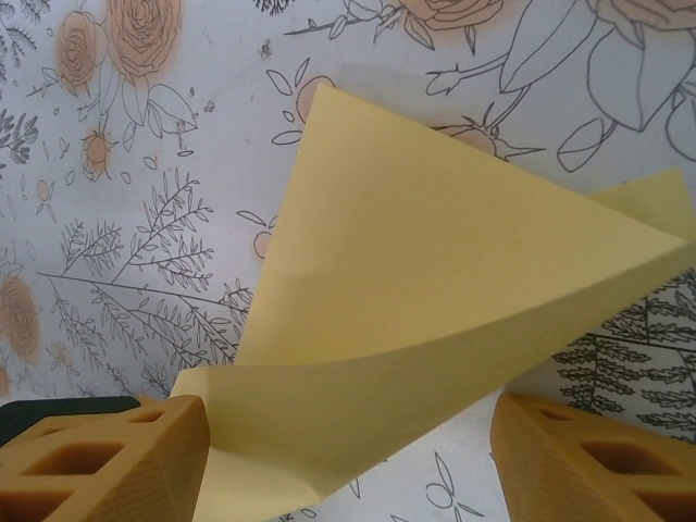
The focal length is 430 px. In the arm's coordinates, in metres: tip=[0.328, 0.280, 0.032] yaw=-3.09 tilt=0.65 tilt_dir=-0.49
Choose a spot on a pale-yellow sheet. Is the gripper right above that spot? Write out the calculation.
Pale-yellow sheet: pixel (435, 262)
Spot straight below the gripper: (351, 416)
Offset right in the image ≈ 0.014 m
Offset up in the image ≈ 0.033 m
Image right, in the arm's axes = (cos(yaw), sin(yaw)) = (cos(-3.09), sin(-3.09)) = (-0.999, -0.052)
Image up, in the arm's axes = (-sin(yaw), cos(yaw)) = (0.052, -0.999)
Move = offset right × image right + offset up × image up = 0.014 × (-0.999, -0.052) + 0.033 × (0.052, -0.999) = (-0.012, -0.034) m
Goal = tip + move = (0.328, 0.280) + (-0.012, -0.034) = (0.316, 0.246) m
Distance to move = √((-0.012)² + (-0.034)²) = 0.036 m
Lined up (within 0.02 m)? 0.036 ≥ 0.02, so no
